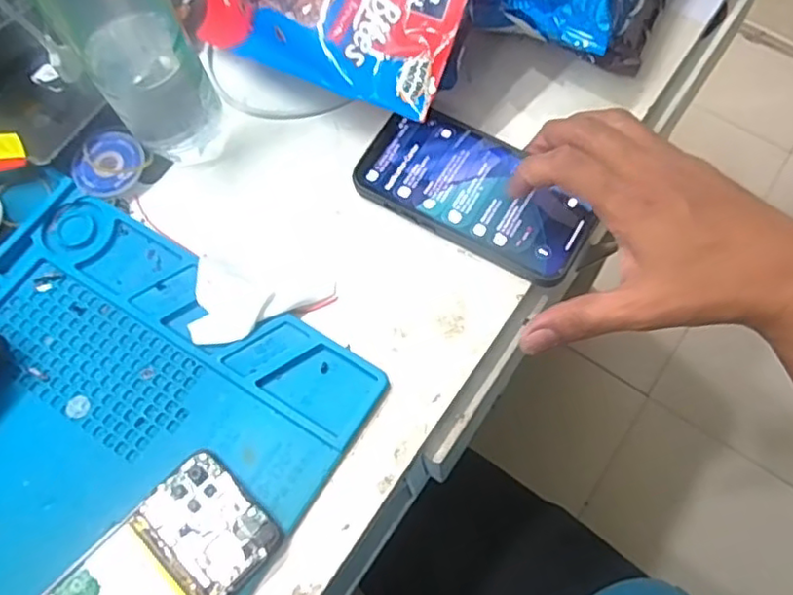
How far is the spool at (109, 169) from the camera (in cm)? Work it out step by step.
Opposite edges: (71, 164), (147, 164)
True size ≈ 4.8 cm
Apparent size = 147 - 71 = 76 px
Focal length ≈ 640 px
Distance from the camera = focal length * true size / apparent size = 640 * 4.8 / 76 = 40.4 cm
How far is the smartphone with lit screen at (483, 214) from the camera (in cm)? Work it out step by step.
Opposite edges: (374, 138), (584, 245)
True size ≈ 15.0 cm
Apparent size = sqrt((584 - 374)^2 + (245 - 138)^2) = 236 px
Distance from the camera = focal length * true size / apparent size = 640 * 15.0 / 236 = 40.7 cm
